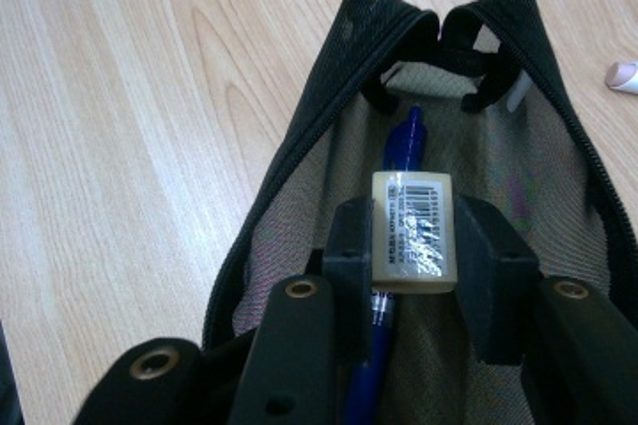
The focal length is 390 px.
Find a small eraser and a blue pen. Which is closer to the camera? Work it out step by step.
Small eraser: at (413, 204), depth ≈ 10.5 cm
Blue pen: at (404, 144), depth ≈ 16.4 cm
Compare the depths: 10.5 < 16.4
Answer: small eraser
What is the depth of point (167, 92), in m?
0.185
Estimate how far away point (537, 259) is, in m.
0.074
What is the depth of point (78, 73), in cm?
18.9
